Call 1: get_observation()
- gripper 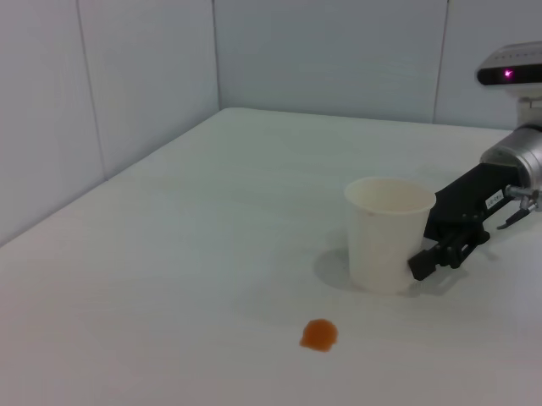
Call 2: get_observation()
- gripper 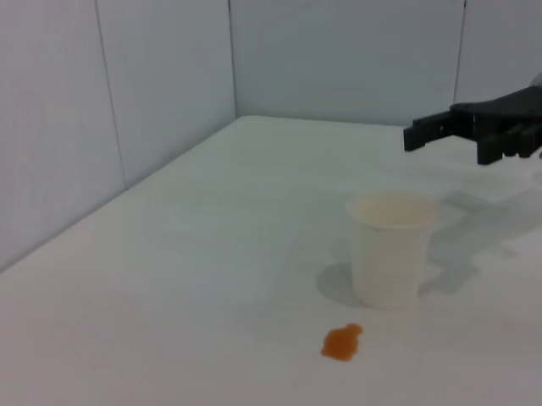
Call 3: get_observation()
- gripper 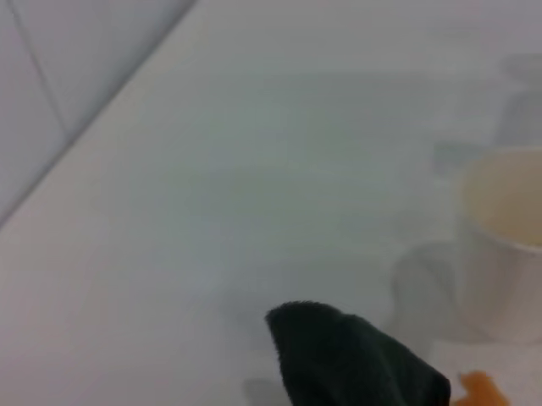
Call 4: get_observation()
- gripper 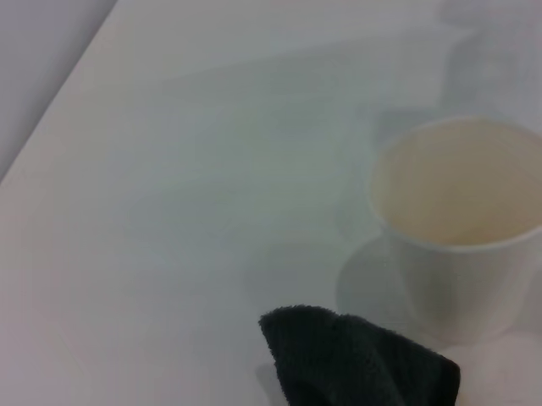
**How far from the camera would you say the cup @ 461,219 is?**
10 inches

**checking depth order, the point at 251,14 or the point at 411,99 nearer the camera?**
The point at 411,99

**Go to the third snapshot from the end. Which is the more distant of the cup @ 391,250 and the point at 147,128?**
The point at 147,128

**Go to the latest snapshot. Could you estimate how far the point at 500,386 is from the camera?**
9 inches

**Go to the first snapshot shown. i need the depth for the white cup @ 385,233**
15 inches

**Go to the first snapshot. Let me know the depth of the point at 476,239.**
17 inches

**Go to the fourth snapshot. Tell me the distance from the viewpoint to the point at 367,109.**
15 inches

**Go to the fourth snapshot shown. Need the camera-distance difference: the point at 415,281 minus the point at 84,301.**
-4 inches

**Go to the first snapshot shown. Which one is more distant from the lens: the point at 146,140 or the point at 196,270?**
The point at 146,140

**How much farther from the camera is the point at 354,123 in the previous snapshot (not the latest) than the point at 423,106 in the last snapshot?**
3 inches

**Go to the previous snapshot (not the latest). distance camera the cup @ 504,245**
9 inches

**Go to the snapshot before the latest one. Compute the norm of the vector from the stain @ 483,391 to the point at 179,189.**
10 inches

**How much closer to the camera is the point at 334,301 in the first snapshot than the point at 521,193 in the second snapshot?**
9 inches

